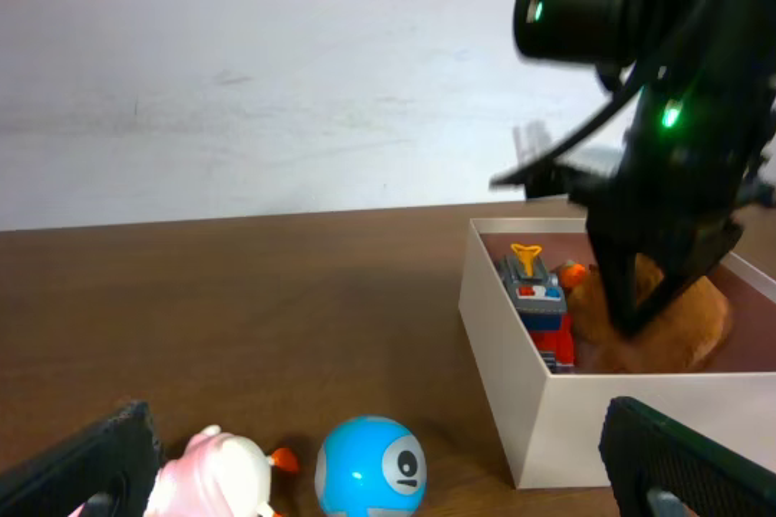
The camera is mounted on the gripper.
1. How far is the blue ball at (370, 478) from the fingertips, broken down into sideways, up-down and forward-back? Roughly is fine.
1 cm to the left, 12 cm down, 8 cm forward
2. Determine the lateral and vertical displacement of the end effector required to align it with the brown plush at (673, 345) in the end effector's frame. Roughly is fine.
19 cm to the right, 11 cm down
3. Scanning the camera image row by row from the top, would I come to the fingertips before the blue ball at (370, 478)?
yes
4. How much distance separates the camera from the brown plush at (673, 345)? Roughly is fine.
~30 cm
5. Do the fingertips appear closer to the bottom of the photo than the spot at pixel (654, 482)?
no
